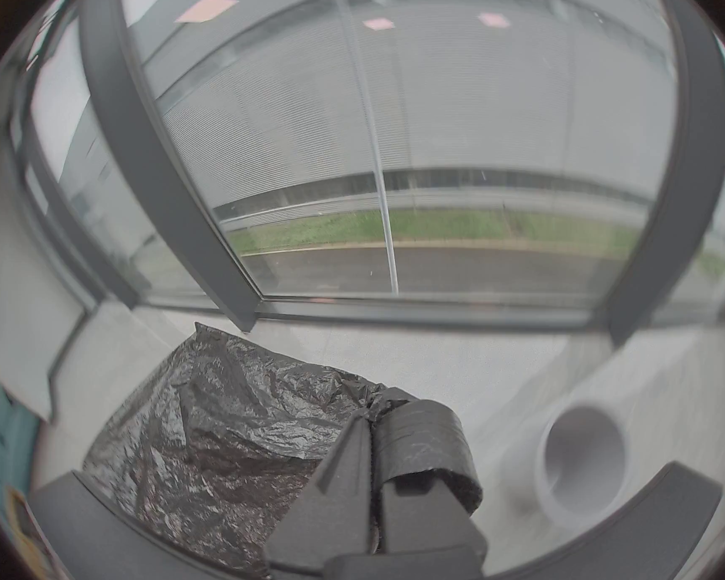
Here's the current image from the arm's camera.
Do you think the spot at (350, 209) or the spot at (288, 281) is closer to the camera?
the spot at (350, 209)
what depth is the spot at (531, 400) at
Roughly is fine.
approximately 48 cm
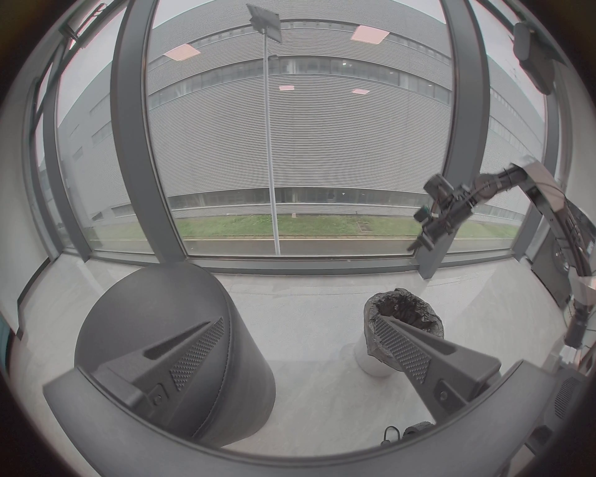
Do you think the spot at (427, 265) or the spot at (249, 137) is closer to the camera?
the spot at (249, 137)
what depth is the spot at (321, 148) at
Roughly is fine.
approximately 59 cm
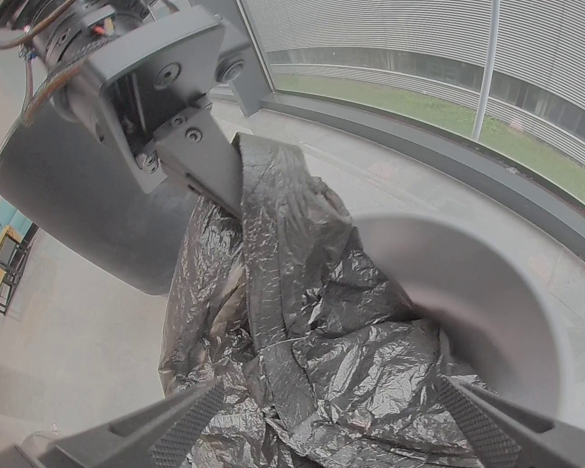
Do you think the spot at (428, 173) or the spot at (364, 84) is closer to the camera?
the spot at (428, 173)
what depth is the spot at (376, 128) at
Roughly is fine.
approximately 56 cm
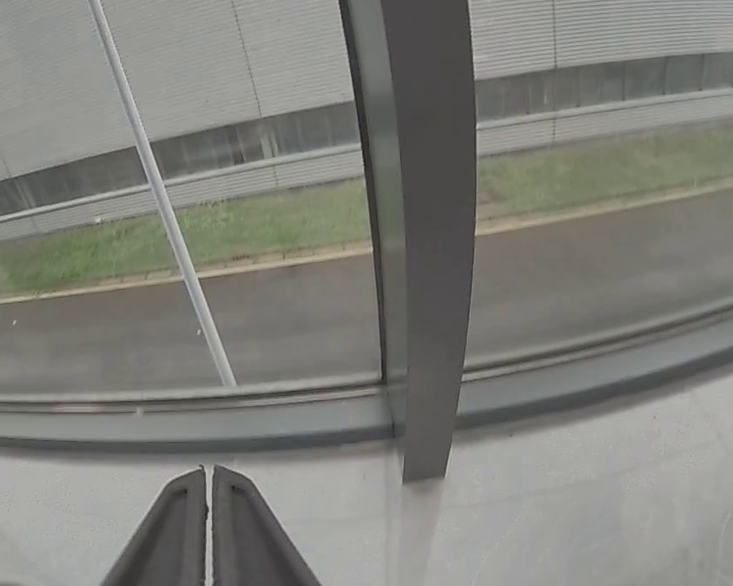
Do you think the spot at (318, 283) or the spot at (188, 143) is closer to the camera?
the spot at (188, 143)
what depth is the spot at (233, 253) at
Roughly is fine.
approximately 59 cm
